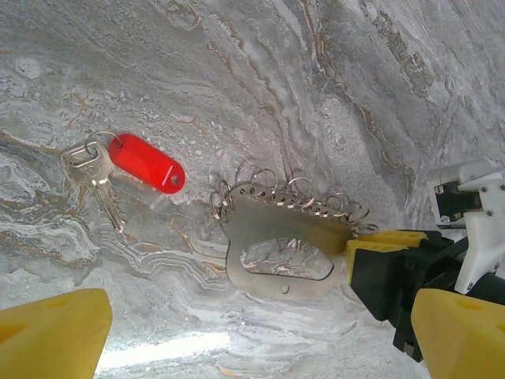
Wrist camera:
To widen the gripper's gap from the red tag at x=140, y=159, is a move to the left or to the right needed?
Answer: Right
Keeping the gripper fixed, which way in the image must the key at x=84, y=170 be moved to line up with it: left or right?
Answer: Right
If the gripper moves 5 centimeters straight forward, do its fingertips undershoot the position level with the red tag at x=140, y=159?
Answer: Yes
